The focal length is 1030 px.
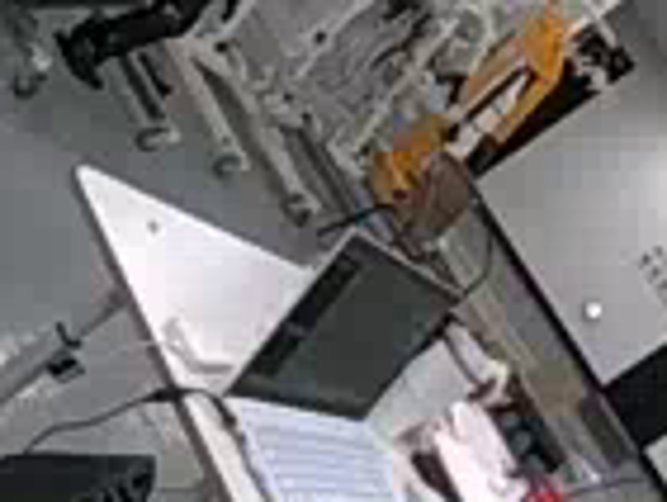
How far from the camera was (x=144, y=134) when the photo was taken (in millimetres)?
3685

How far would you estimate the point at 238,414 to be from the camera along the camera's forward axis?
115.1 centimetres

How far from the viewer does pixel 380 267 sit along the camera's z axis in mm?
1227

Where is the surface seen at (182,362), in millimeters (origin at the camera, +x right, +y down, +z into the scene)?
(-154, 117, 1129)

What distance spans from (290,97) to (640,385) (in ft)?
16.164

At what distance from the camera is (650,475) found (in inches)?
348.00

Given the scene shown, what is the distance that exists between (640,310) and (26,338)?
732.5 centimetres

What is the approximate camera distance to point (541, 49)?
6.341 m

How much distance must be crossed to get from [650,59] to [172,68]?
590.7 centimetres

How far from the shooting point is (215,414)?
1122mm

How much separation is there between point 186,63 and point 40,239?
1.981 m

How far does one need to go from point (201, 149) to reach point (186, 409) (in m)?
3.166

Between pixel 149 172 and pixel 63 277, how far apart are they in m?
0.927

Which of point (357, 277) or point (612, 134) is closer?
point (357, 277)

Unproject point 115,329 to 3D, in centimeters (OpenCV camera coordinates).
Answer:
(-53.9, 19.7, 274.8)

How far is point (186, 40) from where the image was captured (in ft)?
15.379

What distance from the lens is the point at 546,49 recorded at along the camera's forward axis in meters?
6.342

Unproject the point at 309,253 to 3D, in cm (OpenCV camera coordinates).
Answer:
(-8.7, 0.9, 459.7)

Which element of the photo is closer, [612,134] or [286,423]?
[286,423]

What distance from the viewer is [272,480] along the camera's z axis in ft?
3.657
